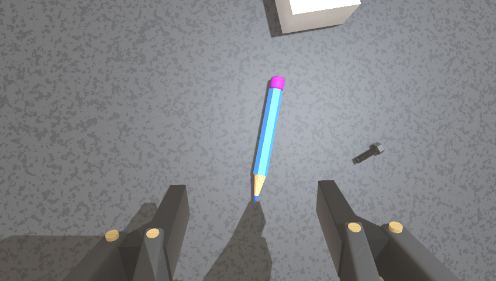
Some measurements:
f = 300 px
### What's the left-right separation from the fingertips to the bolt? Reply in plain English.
I'd say 9.0 centimeters right.

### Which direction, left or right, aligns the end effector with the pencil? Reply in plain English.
Looks like right.

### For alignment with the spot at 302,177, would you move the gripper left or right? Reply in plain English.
The answer is right.

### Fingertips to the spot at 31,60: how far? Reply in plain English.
Looks like 18.3 centimeters.

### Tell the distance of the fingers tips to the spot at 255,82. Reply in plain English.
10.6 centimeters in a straight line.

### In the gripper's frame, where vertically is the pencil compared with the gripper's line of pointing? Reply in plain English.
A correction of 0.3 centimeters up.

